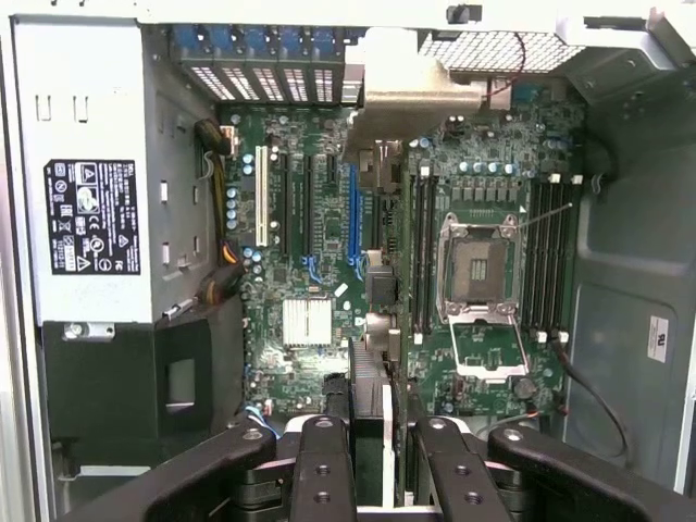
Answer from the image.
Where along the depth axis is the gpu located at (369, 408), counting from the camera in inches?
about 4.7 inches
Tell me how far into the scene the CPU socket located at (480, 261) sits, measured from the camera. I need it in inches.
about 15.5 inches
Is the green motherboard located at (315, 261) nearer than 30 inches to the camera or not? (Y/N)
Y
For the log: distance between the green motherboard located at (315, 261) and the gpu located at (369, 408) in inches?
about 10.9 inches
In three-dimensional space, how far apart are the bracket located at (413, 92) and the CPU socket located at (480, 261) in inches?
about 13.0 inches
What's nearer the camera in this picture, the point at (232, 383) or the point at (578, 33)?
the point at (578, 33)
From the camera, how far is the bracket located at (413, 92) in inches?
about 3.3 inches
